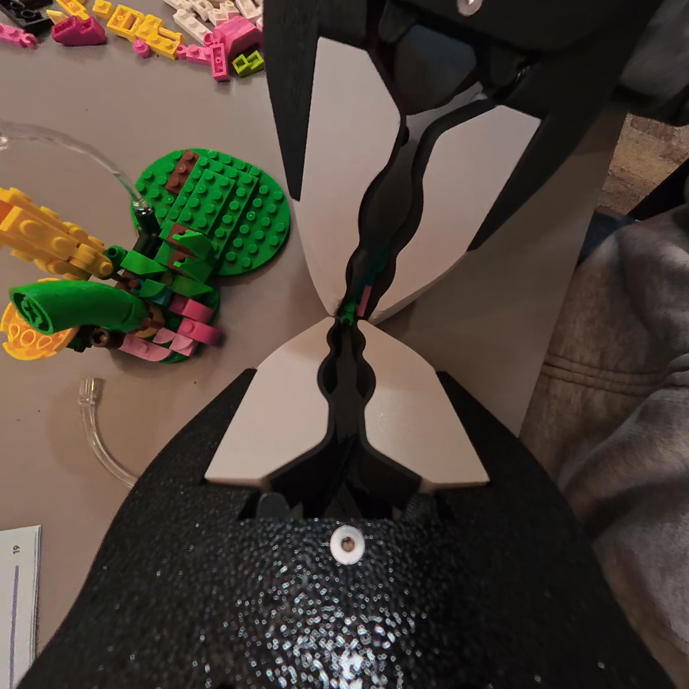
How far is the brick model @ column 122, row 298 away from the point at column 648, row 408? 224 mm
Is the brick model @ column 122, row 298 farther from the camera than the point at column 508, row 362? No
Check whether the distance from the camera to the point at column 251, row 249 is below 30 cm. Yes
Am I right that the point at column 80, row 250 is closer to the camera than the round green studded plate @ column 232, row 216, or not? Yes
